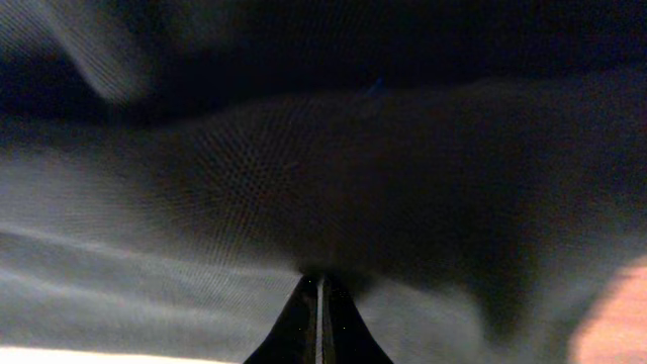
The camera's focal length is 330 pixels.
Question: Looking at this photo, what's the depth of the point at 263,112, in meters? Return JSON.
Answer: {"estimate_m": 0.063}

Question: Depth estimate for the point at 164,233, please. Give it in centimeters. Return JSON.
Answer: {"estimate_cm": 8.6}

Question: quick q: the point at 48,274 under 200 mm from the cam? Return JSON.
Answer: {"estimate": true}

